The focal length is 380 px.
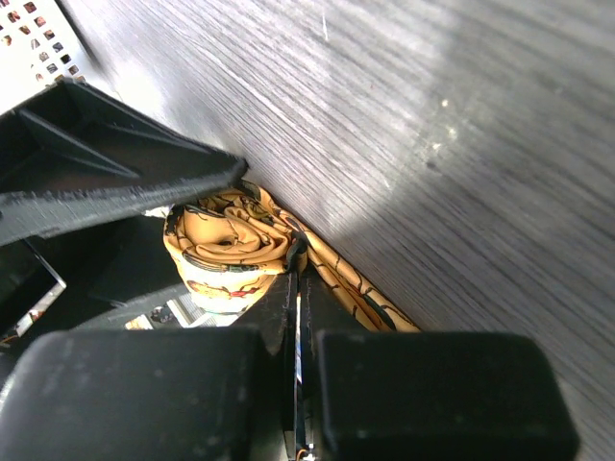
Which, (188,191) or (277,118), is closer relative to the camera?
(277,118)

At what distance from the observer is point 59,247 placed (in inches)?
6.56

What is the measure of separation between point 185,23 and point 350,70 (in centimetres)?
7.1

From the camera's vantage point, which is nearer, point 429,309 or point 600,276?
point 600,276

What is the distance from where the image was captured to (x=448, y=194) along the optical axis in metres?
0.060

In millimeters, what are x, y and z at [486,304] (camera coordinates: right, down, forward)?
(33, 14, 70)

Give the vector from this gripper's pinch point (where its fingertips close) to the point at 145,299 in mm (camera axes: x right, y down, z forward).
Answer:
(-70, 13, 17)

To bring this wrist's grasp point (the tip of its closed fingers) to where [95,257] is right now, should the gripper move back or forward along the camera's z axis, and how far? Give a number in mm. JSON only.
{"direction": "forward", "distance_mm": 34}

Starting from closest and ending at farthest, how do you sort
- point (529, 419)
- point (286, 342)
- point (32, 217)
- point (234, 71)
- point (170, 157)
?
point (529, 419) < point (286, 342) < point (234, 71) < point (32, 217) < point (170, 157)

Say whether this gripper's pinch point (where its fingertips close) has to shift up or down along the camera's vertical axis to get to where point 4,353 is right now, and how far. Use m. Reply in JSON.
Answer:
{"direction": "down", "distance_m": 0.034}

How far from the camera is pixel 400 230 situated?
0.262 ft

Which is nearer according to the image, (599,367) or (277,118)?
(599,367)

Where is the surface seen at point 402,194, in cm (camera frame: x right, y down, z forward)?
(1.8, -0.7, 7.1)

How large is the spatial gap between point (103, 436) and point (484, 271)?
5.9 centimetres

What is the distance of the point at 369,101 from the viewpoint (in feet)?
0.204

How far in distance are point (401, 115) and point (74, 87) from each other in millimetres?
143

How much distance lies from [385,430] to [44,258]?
17.9cm

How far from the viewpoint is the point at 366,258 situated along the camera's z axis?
4.10 inches

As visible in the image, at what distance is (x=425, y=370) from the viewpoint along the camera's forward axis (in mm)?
33

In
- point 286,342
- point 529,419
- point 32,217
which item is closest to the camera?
point 529,419

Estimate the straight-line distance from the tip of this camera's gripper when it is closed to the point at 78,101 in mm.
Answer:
114

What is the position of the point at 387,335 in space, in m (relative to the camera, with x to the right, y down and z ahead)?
(0.007, 0.010, 0.035)

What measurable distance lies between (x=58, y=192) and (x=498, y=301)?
0.134 metres

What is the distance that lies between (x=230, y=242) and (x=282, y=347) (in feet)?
0.248

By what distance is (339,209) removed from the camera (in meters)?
0.099

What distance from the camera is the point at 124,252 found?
7.27 inches

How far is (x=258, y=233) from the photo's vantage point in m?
0.136
